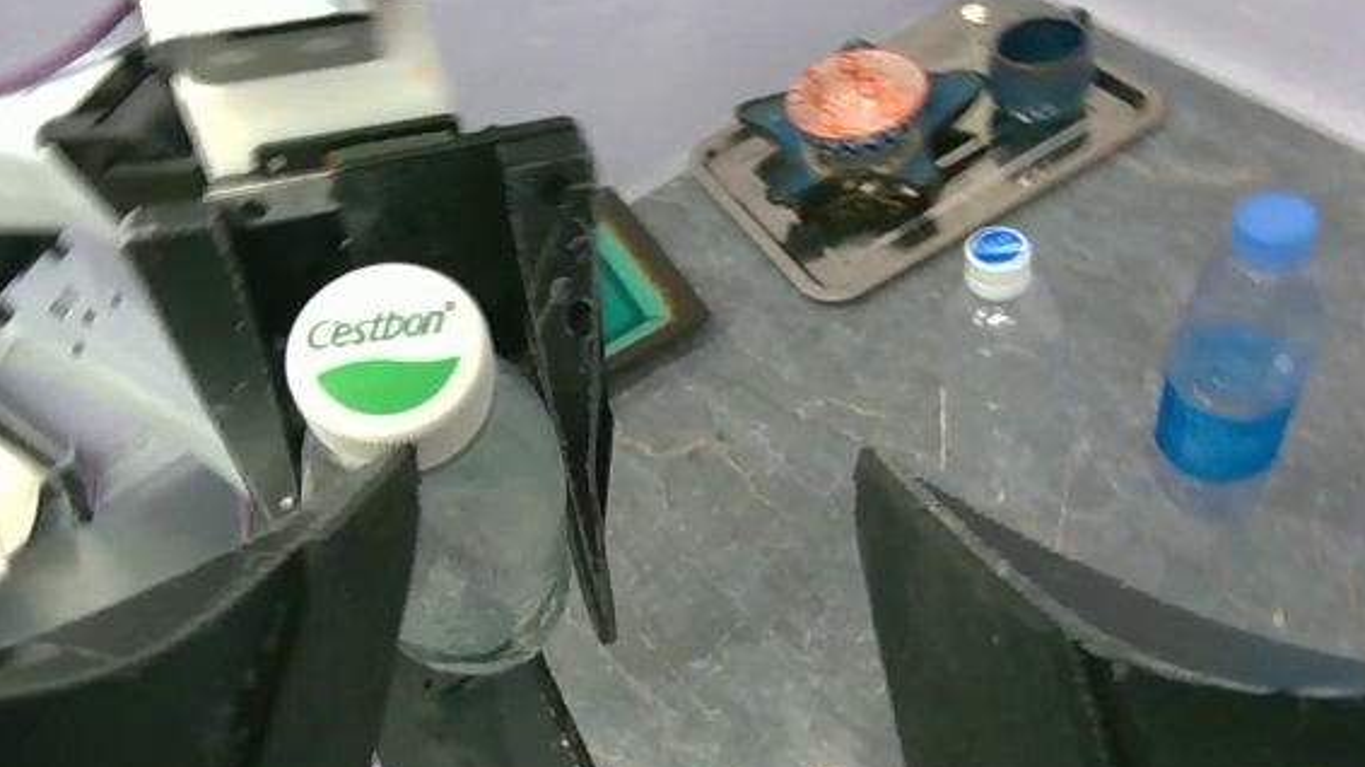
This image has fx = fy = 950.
Input: In image terms, which way, right or left, should the gripper shift to go from the bottle @ <1245, 343> over to the cap @ <389, 360>?
Output: Left
Input: If a claw at its widest opening fit the cap @ <389, 360> with no room to spare, could it pick up the bottle @ <1245, 343>?
Output: No
Input: With only the camera's flash as light, would the cap @ <389, 360> receive less flash light than the bottle @ <1245, 343>?
Output: No
Input: If the bottle @ <1245, 343> is to end up where the cap @ <389, 360> is now, must it go right or left in the camera view?
Output: Left
